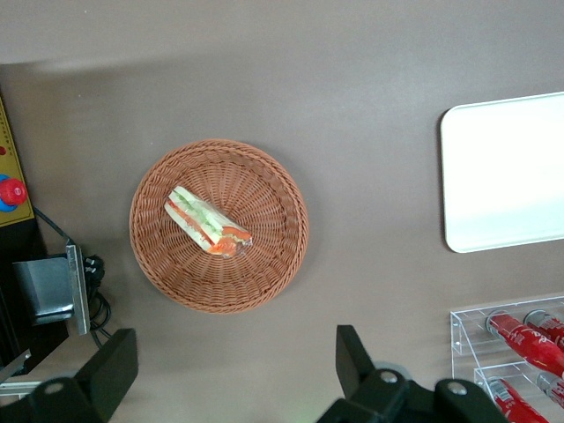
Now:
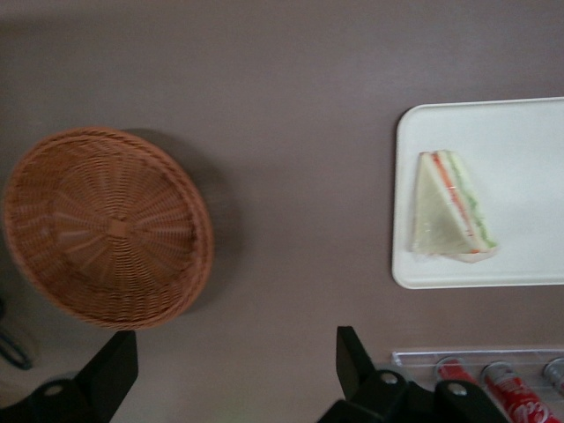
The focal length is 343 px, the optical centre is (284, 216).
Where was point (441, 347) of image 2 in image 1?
[489, 303]
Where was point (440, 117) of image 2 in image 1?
[471, 114]
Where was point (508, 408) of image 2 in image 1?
[554, 340]
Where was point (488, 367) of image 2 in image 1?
[529, 315]
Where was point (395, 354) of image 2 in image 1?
[452, 313]
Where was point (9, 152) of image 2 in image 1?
[125, 170]
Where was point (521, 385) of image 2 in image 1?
[560, 322]
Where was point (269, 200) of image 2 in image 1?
[343, 191]
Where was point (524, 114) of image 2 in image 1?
[532, 107]
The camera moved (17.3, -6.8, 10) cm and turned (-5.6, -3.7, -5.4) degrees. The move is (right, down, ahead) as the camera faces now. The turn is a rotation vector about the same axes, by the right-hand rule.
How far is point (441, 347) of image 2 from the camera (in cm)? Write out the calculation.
Match in image 1: (489, 303)
Lens distortion: small
Without the rotation = (489, 303) rotated by (5.6, 3.7, 5.4) degrees = (507, 291)
Parallax in x = 507 - 441 = 66 px
Pixels from centre = 507 - 284 = 223 px
Depth = (focal length · move right - pixels from centre · move ahead) / parallax = (343 · 17.3 - 223 · 10) / 66 = (5933.9 - 2230) / 66 = 3703.9 / 66 = 56.1 cm
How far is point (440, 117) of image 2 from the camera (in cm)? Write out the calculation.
Match in image 1: (471, 114)
Lens distortion: small
Without the rotation = (471, 114) rotated by (5.6, 3.7, 5.4) degrees = (519, 92)
Parallax in x = 519 - 440 = 79 px
Pixels from centre = 519 - 284 = 235 px
Depth = (focal length · move right - pixels from centre · move ahead) / parallax = (343 · 17.3 - 235 · 10) / 79 = (5933.9 - 2350) / 79 = 3583.9 / 79 = 45.4 cm
